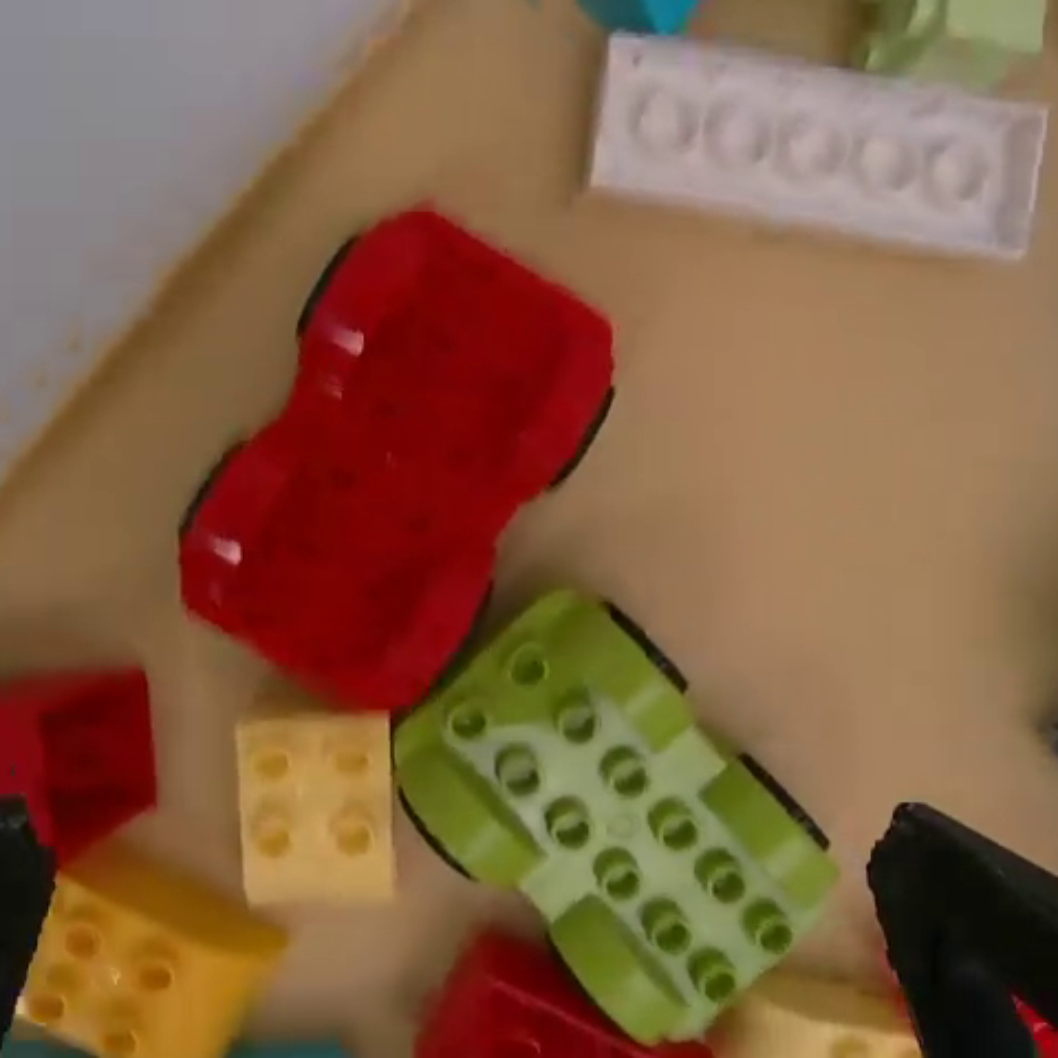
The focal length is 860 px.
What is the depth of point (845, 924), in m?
0.21
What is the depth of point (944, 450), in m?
0.20
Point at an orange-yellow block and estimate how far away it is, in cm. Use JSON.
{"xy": [146, 962], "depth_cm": 18.4}
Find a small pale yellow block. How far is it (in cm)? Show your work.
Position in the image: (316, 805)
Edge pixels: (312, 711), (320, 903)
Apparent span = √((320 − 312)² + (903 − 711)²) = 192 px
Actual span ≈ 4.3 cm
Depth = focal length × actual span ÷ apparent span = 860 × 4.3 ÷ 192 = 19.3 cm
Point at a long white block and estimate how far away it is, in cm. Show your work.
Position in the image: (814, 144)
Edge pixels: (598, 109), (1036, 187)
Apparent span = √((1036 − 598)² + (187 − 109)²) = 445 px
Actual span ≈ 9.8 cm
Depth = focal length × actual span ÷ apparent span = 860 × 9.8 ÷ 445 = 18.9 cm
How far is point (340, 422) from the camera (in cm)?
17.4
